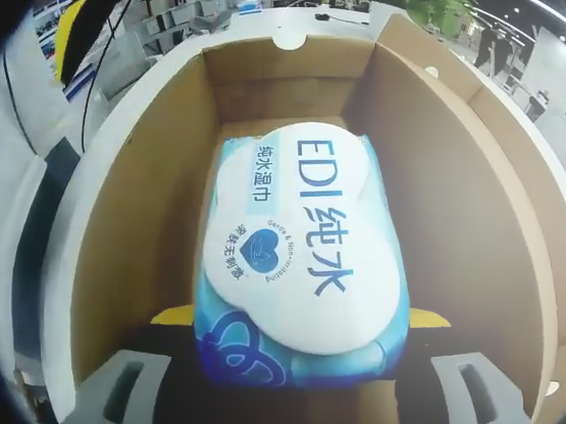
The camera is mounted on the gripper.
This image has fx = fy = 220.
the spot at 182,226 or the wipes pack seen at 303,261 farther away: The spot at 182,226.
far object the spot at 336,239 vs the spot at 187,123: The spot at 187,123.
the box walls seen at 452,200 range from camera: 8 centimetres.
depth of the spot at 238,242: 8 centimetres.
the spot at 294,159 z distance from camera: 10 centimetres.
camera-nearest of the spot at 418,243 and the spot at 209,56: The spot at 418,243.
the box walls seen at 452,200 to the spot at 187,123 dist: 17 centimetres.
